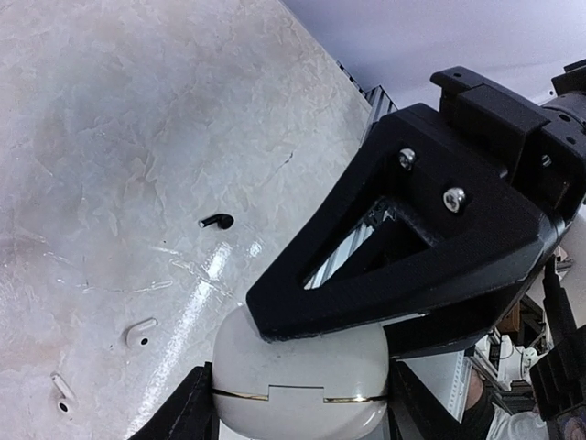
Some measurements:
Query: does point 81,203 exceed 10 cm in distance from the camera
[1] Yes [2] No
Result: [1] Yes
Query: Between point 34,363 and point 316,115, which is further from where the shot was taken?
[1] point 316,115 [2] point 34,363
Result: [1] point 316,115
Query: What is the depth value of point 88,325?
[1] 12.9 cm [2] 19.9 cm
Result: [2] 19.9 cm
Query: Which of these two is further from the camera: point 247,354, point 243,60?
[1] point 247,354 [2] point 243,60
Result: [2] point 243,60
